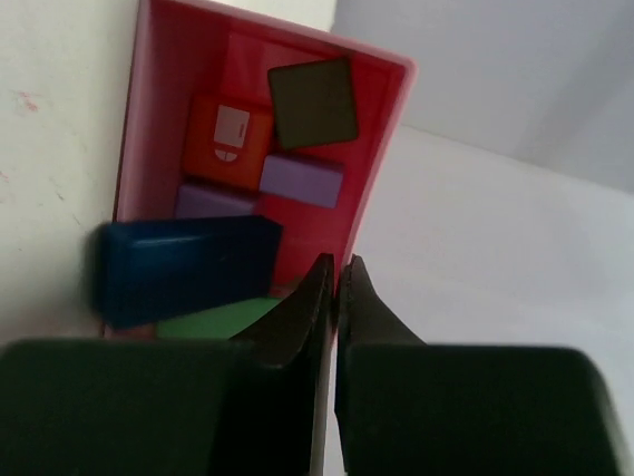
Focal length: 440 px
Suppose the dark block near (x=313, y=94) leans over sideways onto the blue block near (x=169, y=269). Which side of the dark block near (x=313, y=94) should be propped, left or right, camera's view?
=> Left.
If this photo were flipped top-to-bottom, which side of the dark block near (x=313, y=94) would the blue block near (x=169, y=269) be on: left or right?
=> Left.
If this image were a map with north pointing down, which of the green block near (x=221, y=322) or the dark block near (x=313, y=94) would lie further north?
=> The green block.
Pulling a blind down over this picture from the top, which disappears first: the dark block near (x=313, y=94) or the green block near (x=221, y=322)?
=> The dark block.
